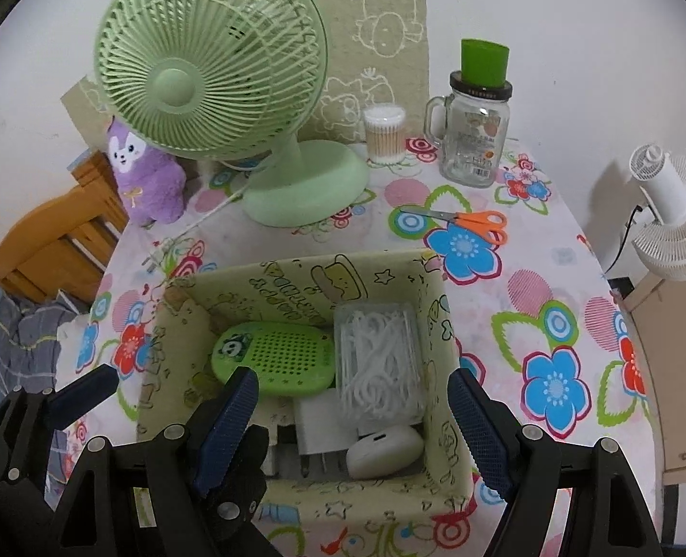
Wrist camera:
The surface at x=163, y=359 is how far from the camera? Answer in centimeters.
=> approx. 17.8 centimeters
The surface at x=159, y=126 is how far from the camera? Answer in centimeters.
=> approx. 19.7 centimeters
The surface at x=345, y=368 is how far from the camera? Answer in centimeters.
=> approx. 19.6 centimeters
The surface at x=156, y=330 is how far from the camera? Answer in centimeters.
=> approx. 18.0 centimeters
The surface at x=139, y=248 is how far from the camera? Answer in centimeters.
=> approx. 39.6 centimeters
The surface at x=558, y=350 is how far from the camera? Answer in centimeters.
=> approx. 22.0 centimeters
